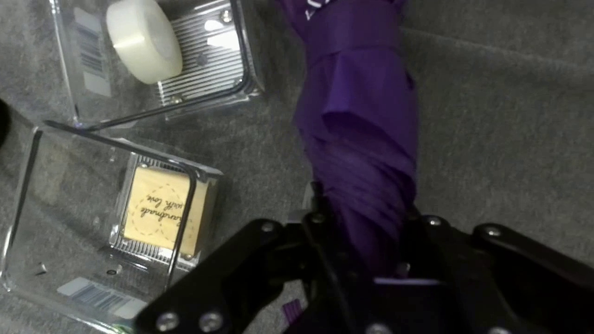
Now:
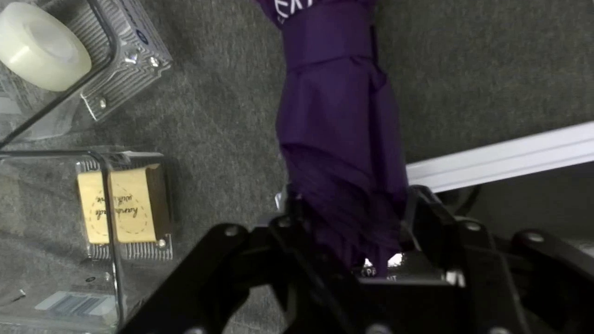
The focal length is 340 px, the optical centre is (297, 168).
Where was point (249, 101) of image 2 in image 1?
hidden
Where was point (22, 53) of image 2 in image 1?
[134, 41]
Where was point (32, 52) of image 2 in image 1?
[144, 42]
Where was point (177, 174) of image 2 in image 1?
[227, 194]
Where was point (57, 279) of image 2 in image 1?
[76, 261]
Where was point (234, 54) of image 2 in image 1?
hidden
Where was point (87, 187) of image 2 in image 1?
[142, 182]
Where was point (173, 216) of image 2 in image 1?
[209, 232]
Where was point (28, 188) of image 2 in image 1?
[69, 158]
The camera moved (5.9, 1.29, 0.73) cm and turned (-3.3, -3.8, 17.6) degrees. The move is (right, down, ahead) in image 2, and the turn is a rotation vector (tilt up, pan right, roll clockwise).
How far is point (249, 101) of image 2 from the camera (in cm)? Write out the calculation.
In image 1: hidden, so can't triangulate
Depth by eye ≈ 23.2 cm
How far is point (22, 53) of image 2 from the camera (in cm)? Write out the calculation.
In image 1: (134, 41)
Lens distortion: small
Without the rotation = (134, 41) rotated by (3.3, 3.8, -17.6) degrees = (125, 75)
Disparity in x = 125 - 22 = 103 px
Pixels from centre = 125 - 297 = -172 px
Depth = (focal length · move right - pixels from centre · move ahead) / disparity = (340 · 5.9 - (-172) · 0.73) / 103 = (2006 - (-125.56)) / 103 = 2131.56 / 103 = 20.7 cm
